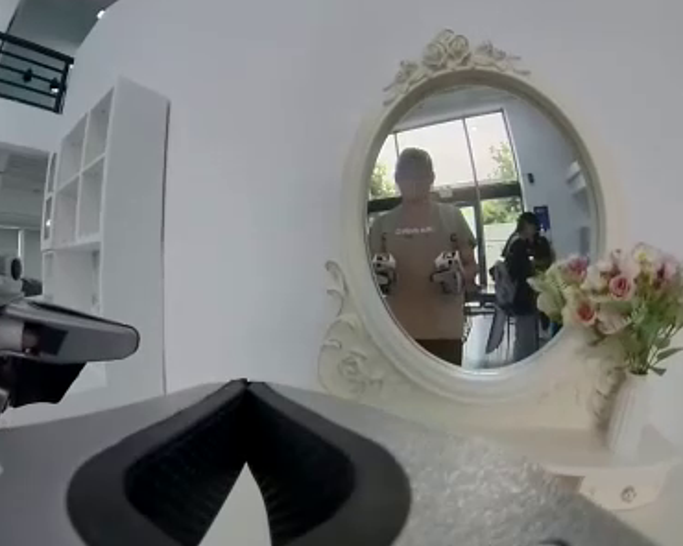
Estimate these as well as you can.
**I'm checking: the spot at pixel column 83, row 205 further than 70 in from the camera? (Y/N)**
N

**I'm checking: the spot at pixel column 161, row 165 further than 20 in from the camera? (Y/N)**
Y

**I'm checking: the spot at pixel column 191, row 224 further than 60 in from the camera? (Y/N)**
N

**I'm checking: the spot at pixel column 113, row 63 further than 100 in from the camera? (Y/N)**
N

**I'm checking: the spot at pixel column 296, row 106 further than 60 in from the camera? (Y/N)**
N

